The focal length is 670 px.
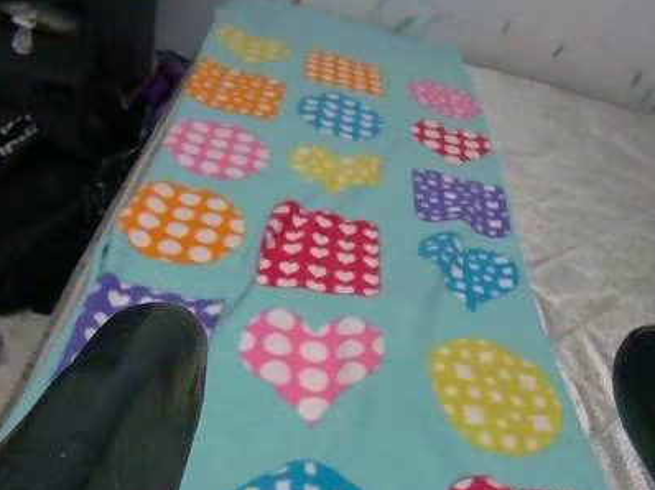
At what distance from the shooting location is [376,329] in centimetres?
62.3

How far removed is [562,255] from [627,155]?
45.7cm

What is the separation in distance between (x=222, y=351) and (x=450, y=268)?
11.55 inches

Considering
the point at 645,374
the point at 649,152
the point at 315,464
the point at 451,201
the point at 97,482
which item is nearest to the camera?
the point at 97,482

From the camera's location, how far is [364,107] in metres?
1.042

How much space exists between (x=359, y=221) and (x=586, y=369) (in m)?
0.298

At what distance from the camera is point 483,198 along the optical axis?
35.49 inches

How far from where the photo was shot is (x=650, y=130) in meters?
1.324

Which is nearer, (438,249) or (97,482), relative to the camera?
(97,482)

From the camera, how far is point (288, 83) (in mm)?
1043

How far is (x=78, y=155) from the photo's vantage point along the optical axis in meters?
1.059

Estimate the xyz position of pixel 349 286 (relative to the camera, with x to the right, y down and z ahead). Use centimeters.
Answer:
(2.2, 4.2, 67.2)

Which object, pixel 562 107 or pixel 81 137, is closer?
pixel 81 137

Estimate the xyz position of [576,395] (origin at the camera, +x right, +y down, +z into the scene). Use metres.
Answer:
(0.241, 0.145, 0.623)

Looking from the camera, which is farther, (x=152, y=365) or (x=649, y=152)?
(x=649, y=152)

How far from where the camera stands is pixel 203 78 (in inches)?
38.58

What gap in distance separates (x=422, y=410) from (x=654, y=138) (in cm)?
99.4

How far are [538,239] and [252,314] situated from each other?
0.430m

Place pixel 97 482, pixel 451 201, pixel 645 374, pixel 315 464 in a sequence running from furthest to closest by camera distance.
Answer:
pixel 451 201, pixel 315 464, pixel 645 374, pixel 97 482

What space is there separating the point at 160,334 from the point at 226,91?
2.996 ft

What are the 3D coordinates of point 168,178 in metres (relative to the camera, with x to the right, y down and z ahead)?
(-0.175, -0.073, 0.758)

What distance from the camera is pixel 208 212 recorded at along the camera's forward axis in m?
0.723

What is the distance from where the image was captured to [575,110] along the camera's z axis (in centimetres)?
130.3
